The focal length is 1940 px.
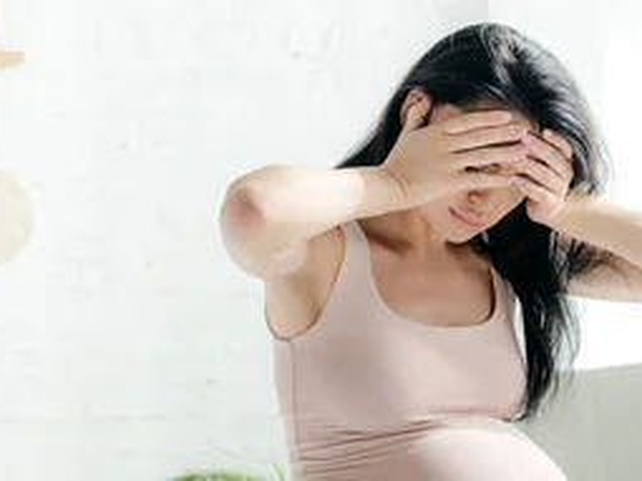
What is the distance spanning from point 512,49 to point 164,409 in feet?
8.86

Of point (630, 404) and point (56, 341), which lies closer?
point (630, 404)

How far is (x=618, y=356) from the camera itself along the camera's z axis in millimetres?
3864

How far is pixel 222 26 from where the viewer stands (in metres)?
4.46

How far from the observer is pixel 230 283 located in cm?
448

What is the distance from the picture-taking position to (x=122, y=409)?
14.4ft

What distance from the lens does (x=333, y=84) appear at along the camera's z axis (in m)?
4.55

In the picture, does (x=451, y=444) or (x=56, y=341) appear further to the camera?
(x=56, y=341)

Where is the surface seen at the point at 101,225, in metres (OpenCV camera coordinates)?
(-0.50, -0.03, 4.38)

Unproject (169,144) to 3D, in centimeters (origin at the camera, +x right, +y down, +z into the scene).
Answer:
(-35, -22, 442)

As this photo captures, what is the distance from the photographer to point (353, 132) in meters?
4.58

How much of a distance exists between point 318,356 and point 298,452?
0.13 meters

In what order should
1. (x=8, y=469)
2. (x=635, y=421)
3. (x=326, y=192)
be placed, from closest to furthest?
(x=326, y=192), (x=635, y=421), (x=8, y=469)

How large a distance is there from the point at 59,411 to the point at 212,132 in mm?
729

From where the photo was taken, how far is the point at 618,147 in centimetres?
381

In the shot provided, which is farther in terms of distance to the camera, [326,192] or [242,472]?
[242,472]

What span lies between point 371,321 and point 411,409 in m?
0.09

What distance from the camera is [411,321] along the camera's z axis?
186cm

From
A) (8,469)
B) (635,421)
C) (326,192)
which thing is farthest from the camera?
(8,469)

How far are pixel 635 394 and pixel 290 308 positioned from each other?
3.63 ft

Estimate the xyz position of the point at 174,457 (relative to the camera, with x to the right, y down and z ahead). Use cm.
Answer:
(-33, 49, 441)

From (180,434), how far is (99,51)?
89cm

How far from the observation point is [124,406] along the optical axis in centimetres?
438
